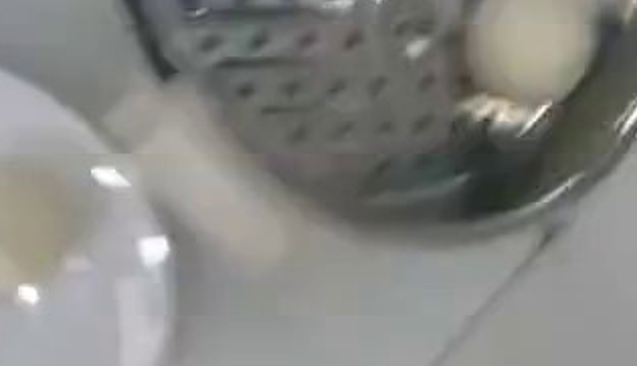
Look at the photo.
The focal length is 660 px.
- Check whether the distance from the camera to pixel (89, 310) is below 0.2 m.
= No.
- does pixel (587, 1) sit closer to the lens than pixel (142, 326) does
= Yes.
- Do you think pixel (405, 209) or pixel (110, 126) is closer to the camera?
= pixel (405, 209)
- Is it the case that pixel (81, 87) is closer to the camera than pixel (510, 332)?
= Yes.
